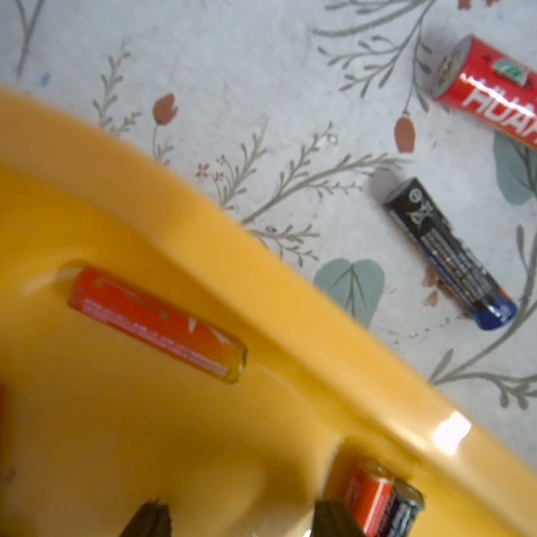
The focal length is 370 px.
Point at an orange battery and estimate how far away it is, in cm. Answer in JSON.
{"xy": [108, 299], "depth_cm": 8.6}
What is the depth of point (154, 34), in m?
0.085
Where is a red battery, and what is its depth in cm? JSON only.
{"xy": [485, 84], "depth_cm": 8.5}
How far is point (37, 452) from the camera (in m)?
0.093
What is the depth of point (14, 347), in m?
0.089
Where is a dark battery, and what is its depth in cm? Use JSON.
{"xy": [411, 207], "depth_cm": 9.0}
